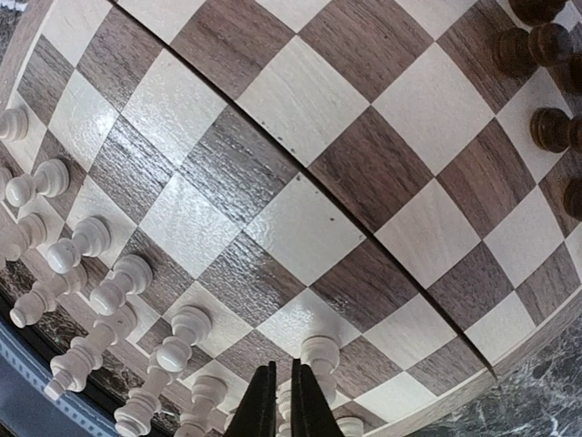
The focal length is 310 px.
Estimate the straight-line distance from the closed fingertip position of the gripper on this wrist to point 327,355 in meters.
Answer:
0.024

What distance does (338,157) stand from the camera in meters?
0.092

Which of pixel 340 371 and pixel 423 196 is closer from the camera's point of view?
pixel 423 196

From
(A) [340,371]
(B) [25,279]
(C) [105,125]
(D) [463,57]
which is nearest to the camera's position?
(D) [463,57]

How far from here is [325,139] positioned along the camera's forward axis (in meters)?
0.091

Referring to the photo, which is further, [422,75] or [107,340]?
[107,340]

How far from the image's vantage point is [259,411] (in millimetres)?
66

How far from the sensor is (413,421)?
0.130 m

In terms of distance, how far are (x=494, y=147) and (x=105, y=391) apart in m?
0.294

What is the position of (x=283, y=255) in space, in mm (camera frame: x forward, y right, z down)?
(106, 0, 12)

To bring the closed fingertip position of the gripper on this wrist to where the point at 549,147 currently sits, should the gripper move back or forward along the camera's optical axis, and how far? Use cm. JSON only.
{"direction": "back", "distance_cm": 2.0}

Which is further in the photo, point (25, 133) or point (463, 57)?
point (25, 133)

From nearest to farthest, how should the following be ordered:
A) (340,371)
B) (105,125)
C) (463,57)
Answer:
(463,57) < (105,125) < (340,371)

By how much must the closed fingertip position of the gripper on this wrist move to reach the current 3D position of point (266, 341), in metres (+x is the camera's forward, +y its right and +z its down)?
(0.028, -0.007, -0.002)

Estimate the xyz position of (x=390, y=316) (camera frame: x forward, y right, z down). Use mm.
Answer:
(109, 41, 37)

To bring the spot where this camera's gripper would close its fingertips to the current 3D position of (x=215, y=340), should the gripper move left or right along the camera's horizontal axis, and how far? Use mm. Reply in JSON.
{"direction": "left", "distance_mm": 29}

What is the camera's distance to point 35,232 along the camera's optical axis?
0.115 meters

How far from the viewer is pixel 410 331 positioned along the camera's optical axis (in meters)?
0.110

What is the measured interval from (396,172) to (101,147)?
105mm

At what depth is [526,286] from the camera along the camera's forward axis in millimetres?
97

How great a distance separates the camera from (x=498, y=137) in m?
0.082

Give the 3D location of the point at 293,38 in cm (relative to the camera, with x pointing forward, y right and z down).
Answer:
(8.2, 0.3, -5.4)

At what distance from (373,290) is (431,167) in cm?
4.7

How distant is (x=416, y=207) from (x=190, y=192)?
0.075 metres

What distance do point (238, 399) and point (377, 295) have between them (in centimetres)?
9.1

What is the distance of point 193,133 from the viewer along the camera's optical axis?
96 mm

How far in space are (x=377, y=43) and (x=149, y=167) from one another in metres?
0.085
